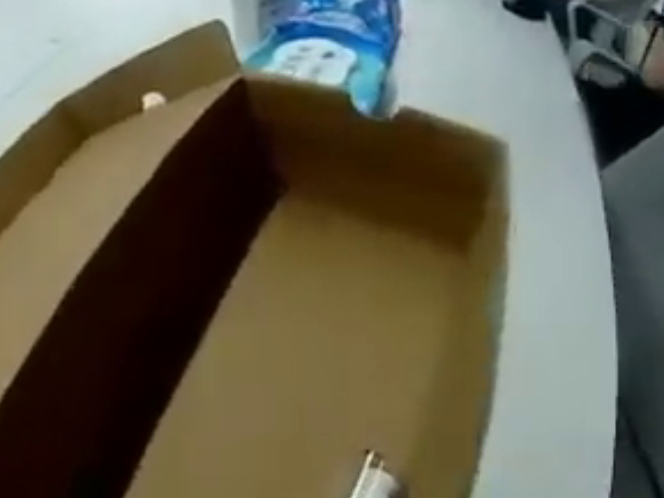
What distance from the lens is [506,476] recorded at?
0.22 metres

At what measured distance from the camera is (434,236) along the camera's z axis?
312 millimetres

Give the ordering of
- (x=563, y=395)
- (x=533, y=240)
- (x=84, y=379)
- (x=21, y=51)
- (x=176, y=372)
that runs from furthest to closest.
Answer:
(x=21, y=51), (x=533, y=240), (x=563, y=395), (x=176, y=372), (x=84, y=379)

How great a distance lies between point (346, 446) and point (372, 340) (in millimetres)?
62

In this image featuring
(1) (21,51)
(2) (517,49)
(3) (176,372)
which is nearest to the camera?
(3) (176,372)

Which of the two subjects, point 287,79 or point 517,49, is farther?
point 517,49

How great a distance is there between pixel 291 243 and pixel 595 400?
8.43 inches

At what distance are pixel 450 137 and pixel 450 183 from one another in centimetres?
3.2

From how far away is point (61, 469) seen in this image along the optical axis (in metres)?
0.16

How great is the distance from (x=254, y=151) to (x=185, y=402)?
0.16m

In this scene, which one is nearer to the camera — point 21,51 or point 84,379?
point 84,379

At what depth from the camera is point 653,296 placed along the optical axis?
32.0 centimetres

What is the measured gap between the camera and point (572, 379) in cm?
26.8

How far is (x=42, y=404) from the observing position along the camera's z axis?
0.486 feet

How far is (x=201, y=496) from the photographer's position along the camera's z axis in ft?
0.64

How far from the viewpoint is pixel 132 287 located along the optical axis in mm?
199

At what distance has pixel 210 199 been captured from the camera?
0.848ft

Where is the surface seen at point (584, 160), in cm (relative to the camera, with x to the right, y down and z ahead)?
(24.6, -9.9, 42.5)

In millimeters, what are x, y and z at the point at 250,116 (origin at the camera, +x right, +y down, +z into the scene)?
(-45, -80, 280)

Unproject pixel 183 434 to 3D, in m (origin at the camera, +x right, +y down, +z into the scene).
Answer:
(-0.071, 0.089, 0.214)

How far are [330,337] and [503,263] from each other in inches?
4.20

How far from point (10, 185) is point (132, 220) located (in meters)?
0.16

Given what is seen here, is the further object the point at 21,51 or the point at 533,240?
the point at 21,51
